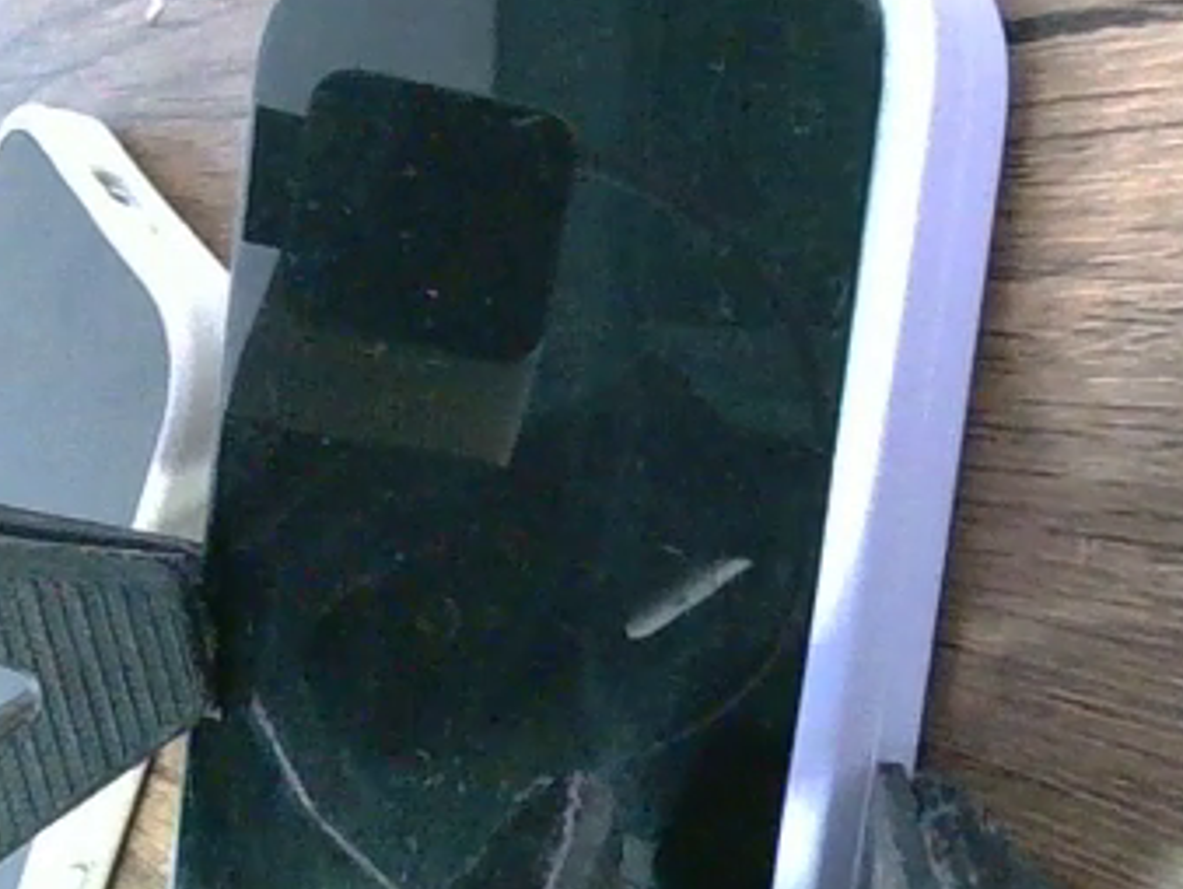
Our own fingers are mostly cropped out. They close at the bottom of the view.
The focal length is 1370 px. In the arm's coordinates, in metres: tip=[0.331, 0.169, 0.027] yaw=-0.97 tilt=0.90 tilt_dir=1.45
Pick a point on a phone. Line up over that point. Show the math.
Phone: at (610, 257)
Where the gripper would land: (740, 856)
Offset right in the image ≈ -0.009 m
Offset up in the image ≈ 0.044 m
Image right, in the arm's axes = (cos(yaw), sin(yaw)) = (cos(-0.97), sin(-0.97)) = (0.565, -0.825)
Image up, in the arm's axes = (-sin(yaw), cos(yaw)) = (0.825, 0.565)
Move = offset right × image right + offset up × image up = -0.009 × (0.565, -0.825) + 0.044 × (0.825, 0.565) = (0.031, 0.032) m
New position = tip + move = (0.331, 0.169) + (0.031, 0.032) = (0.362, 0.201) m
Length of the move = √(0.031² + 0.032²) = 0.045 m
Lined up to begin with (within 0.02 m)? 0.045 ≥ 0.02, so no
